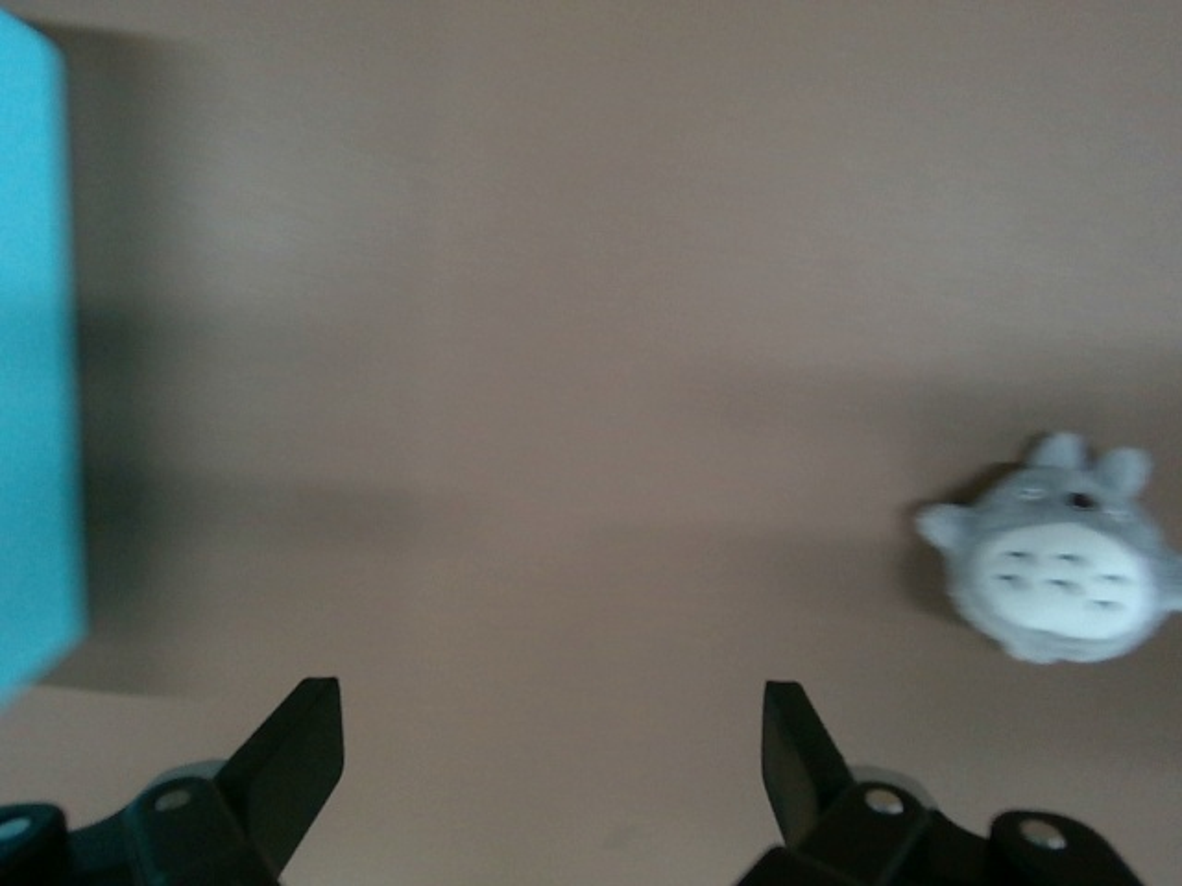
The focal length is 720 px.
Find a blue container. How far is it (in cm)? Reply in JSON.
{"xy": [32, 351], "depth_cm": 32.2}
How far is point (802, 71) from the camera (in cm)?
33.2
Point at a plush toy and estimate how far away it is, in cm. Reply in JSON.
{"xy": [1057, 571], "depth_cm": 33.0}
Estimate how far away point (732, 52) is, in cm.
32.9
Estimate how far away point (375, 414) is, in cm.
36.1
